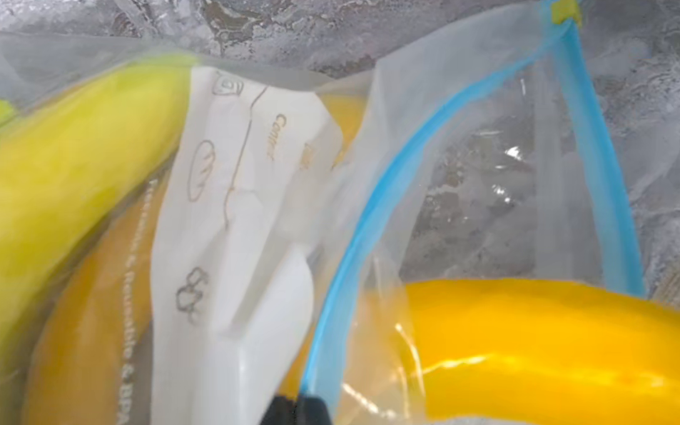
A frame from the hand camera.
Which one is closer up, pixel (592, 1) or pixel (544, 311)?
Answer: Pixel (544, 311).
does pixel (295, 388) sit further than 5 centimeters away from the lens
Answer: Yes.
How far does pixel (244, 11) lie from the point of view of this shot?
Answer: Around 23.5 centimeters.
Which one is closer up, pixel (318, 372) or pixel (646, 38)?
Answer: Pixel (318, 372).
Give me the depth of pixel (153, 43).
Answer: Around 22.8 centimeters.
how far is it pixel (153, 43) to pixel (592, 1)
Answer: Around 22.6 centimeters.
